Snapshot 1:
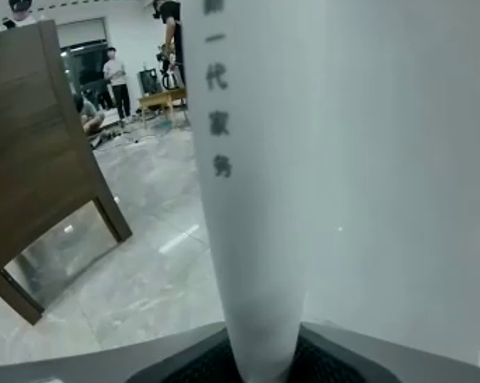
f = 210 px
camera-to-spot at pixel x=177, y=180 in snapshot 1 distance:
1114 mm
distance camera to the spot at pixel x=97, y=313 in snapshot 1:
460 mm
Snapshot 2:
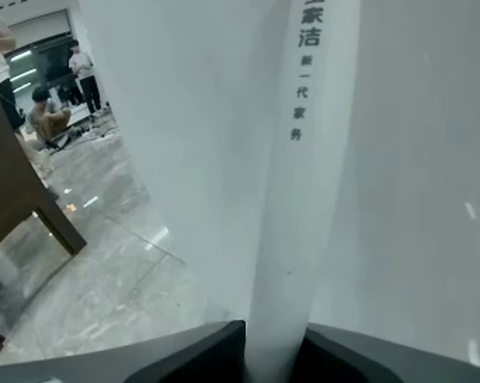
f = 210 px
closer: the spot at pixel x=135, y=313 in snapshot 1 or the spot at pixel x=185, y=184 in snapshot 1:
the spot at pixel x=135, y=313 in snapshot 1
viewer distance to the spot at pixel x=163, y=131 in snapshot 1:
2511 mm
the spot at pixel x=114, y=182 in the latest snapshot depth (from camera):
948 mm
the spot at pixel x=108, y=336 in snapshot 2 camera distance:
350 mm
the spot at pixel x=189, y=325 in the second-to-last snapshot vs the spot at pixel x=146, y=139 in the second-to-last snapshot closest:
the spot at pixel x=189, y=325 in the second-to-last snapshot
